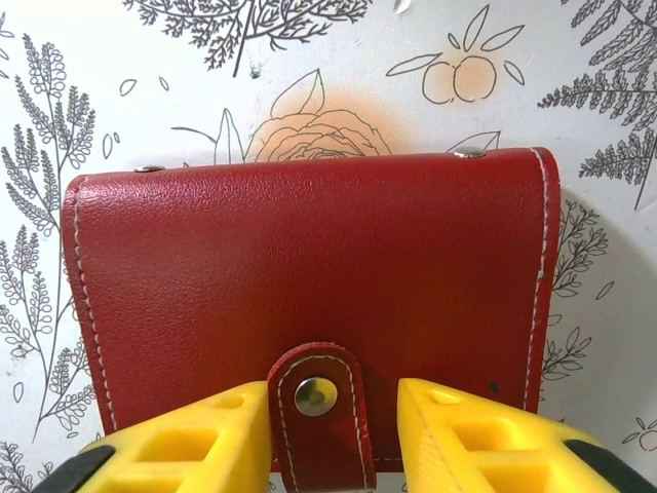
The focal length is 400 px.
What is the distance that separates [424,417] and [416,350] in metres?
0.018

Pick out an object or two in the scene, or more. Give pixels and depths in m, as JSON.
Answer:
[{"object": "card holder", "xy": [309, 277], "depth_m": 0.083}]

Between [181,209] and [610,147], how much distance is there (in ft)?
0.328

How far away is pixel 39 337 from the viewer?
0.375ft

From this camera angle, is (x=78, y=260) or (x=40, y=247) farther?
(x=40, y=247)

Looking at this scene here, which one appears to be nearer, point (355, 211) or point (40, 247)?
point (355, 211)

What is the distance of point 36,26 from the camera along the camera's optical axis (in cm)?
10.1

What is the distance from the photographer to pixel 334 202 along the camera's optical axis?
0.081 metres

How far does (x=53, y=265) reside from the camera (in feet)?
0.362

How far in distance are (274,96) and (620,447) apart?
13.0 cm

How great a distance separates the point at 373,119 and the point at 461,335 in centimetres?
5.5

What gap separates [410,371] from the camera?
88 mm

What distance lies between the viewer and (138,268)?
8.3cm

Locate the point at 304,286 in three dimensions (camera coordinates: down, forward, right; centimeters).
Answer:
(0.8, 8.4, -0.6)

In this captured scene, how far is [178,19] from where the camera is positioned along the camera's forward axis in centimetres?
9.8

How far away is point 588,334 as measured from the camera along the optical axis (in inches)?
4.04

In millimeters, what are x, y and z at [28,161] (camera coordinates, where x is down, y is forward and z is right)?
(-23, 106, -81)
